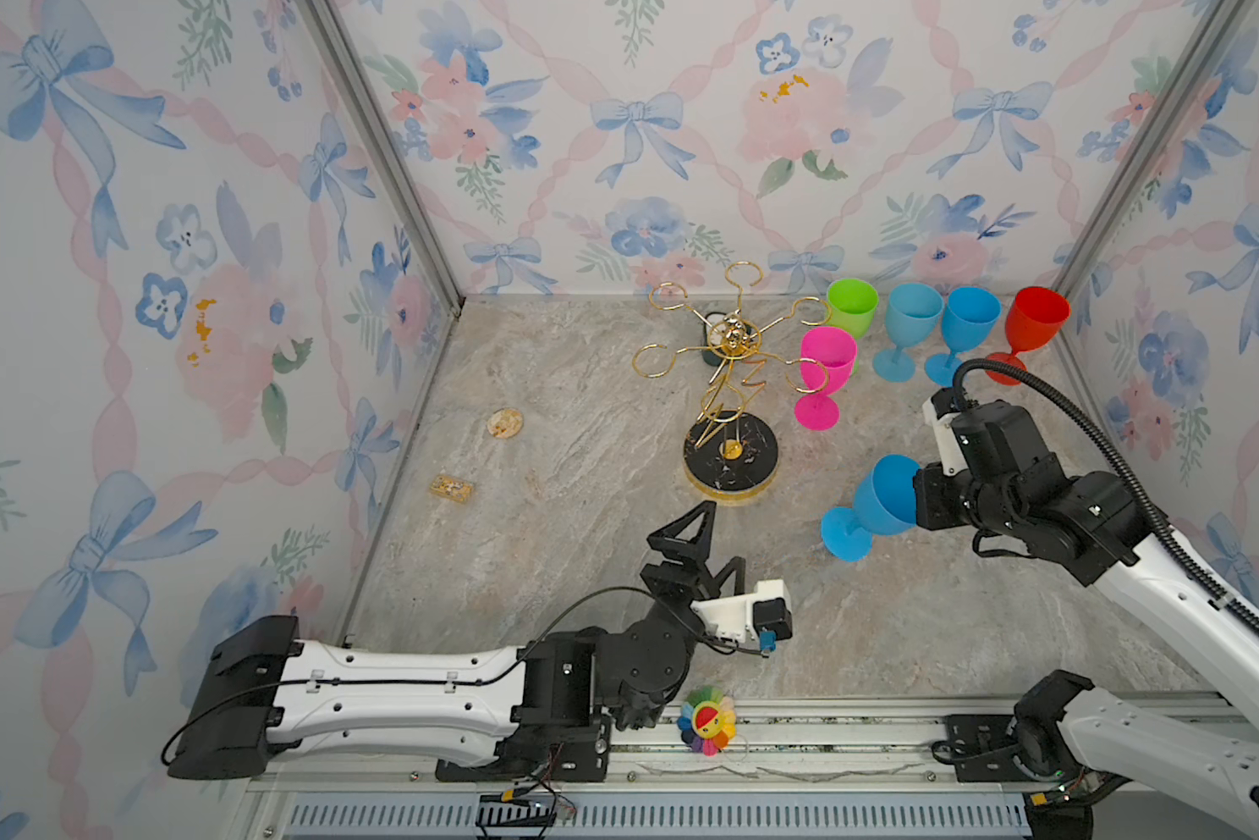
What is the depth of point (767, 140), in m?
1.016
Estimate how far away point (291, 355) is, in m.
0.796
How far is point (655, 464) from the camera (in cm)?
100.6
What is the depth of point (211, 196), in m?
0.666
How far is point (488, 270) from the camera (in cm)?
121.8
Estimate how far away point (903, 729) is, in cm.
78.2
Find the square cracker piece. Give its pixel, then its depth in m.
(460, 491), 0.963 m
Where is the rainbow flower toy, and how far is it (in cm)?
(706, 719), 76.7 cm
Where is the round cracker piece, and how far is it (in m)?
(503, 423), 1.048 m
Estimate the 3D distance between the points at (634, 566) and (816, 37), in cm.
79.6
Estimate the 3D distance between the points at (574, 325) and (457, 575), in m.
0.487
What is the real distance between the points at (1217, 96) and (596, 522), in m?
1.073
